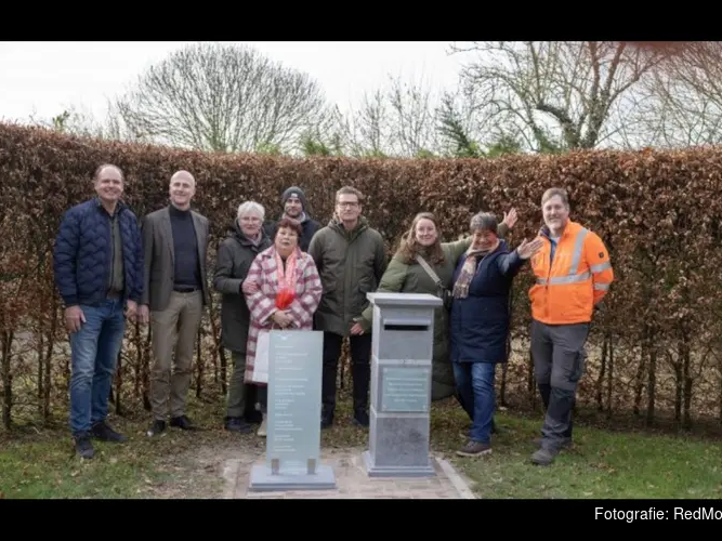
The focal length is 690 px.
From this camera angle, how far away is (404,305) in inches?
208

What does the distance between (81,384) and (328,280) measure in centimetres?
227

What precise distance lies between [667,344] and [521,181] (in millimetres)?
2108

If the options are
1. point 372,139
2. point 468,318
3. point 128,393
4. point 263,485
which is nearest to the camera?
point 263,485

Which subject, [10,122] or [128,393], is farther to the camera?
[128,393]

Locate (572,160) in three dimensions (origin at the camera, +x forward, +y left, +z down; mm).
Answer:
(6752, -2058, -1071)

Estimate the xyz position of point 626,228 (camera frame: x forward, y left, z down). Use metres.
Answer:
(6.49, -2.49, -0.39)

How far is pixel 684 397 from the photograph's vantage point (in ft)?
22.0

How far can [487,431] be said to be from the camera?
5.99 m

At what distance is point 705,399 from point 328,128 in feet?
47.2

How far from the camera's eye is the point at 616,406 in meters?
7.14

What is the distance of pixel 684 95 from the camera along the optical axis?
13912mm

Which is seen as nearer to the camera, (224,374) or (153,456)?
(153,456)

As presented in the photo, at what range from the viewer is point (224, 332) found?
255 inches

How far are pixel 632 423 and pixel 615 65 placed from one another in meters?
11.4

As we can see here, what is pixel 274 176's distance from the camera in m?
7.51

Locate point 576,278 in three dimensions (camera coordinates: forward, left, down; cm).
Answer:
(553, -172, 6)

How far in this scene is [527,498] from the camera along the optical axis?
16.1 ft

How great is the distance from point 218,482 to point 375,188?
3712mm

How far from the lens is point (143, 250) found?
19.9ft

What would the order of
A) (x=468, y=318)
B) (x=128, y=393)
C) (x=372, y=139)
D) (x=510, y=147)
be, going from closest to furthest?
(x=468, y=318), (x=128, y=393), (x=510, y=147), (x=372, y=139)

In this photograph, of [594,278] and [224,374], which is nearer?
[594,278]

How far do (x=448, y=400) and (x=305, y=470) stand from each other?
3205 millimetres
